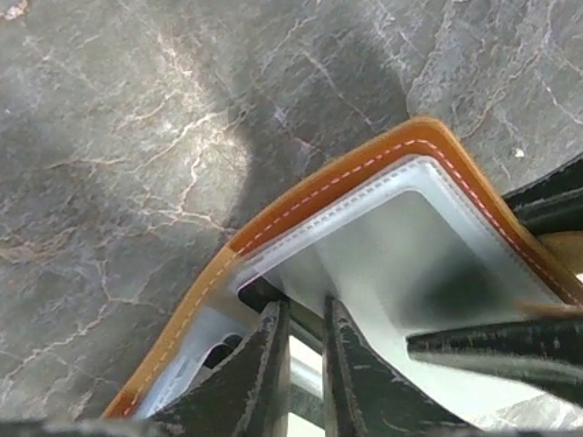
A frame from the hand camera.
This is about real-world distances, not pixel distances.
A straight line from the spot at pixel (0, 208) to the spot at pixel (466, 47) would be 4.7 inches long.
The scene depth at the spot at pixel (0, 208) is 4.8 inches.
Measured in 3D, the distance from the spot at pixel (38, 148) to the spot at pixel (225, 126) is 1.6 inches.
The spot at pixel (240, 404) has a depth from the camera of 3.3 inches.
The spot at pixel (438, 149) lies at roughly 4.4 inches from the camera.
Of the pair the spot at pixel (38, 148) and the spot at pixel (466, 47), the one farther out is the spot at pixel (466, 47).
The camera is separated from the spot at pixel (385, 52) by 5.8 inches.
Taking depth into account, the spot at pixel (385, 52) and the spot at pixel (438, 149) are 1.7 inches apart.
